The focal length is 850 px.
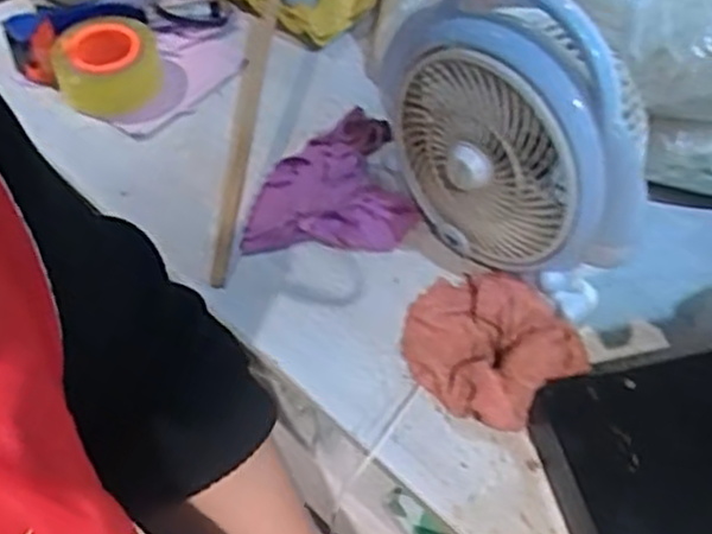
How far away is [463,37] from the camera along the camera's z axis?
0.665 metres

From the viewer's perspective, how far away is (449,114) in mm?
684

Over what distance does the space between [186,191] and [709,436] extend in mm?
510

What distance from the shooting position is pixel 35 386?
0.224 m

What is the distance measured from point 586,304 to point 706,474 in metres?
0.165

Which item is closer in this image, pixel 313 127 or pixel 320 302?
pixel 320 302

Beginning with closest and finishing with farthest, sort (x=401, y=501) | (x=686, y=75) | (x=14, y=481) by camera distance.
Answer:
(x=14, y=481)
(x=686, y=75)
(x=401, y=501)

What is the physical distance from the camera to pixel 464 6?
0.640 meters

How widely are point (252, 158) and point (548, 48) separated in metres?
0.346

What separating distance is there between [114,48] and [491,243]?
46.5 cm

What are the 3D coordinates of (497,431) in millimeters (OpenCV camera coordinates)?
(112, 130, 675)

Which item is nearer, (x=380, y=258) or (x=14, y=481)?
(x=14, y=481)

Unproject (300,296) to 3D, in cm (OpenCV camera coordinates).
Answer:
(-4.9, 2.6, 76.3)

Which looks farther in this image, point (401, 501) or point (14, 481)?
point (401, 501)

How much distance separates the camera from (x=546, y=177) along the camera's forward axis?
655mm

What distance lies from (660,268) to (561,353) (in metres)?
0.171

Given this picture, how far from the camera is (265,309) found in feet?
2.481

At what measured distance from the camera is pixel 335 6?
0.959 metres

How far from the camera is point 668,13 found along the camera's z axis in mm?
697

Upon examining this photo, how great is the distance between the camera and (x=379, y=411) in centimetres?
68.0

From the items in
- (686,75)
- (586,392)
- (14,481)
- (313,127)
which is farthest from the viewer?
(313,127)

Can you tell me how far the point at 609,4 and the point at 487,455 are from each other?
38.1 centimetres

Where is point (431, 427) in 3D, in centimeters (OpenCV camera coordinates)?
(6.0, 12.8, 67.9)
